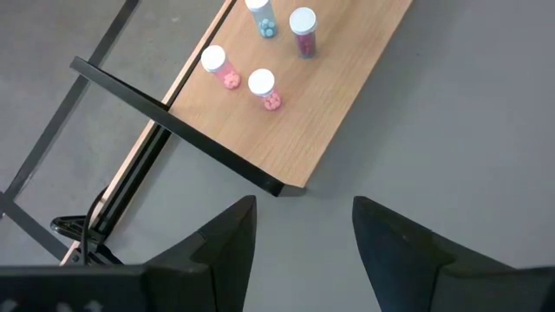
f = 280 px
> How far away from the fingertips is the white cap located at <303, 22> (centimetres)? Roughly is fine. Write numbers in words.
twenty-three centimetres
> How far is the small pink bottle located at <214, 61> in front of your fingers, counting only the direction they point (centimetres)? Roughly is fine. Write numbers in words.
twenty-one centimetres
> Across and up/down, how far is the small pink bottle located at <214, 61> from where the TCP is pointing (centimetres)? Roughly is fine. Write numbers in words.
eight centimetres to the left / five centimetres up
